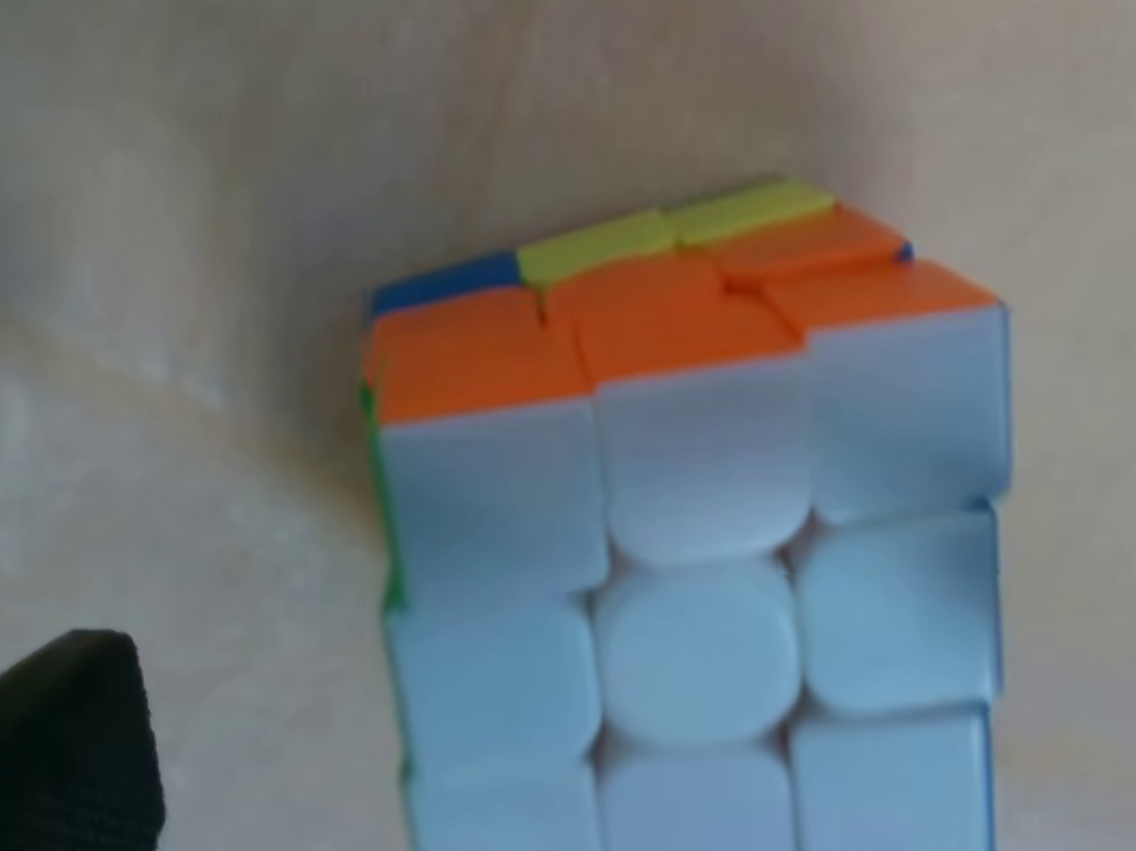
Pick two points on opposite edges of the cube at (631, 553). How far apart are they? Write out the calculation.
Real size ~ 5.1 cm
Edge pixels: (394, 575), (996, 520)
Apparent size = sqrt((996 - 394)**2 + (575 - 520)**2) = 605 px
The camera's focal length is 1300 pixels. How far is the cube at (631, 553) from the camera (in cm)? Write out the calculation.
Distance from the camera = focal length * real size / apparent size = 1300 * 5.1 / 605 = 11.0 cm
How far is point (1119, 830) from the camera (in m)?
0.202
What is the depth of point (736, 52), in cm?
15.7
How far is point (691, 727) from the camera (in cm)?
11.4
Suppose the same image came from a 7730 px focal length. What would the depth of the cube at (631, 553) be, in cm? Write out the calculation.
Distance from the camera = focal length * real size / apparent size = 7730 * 5.1 / 605 = 65.2 cm
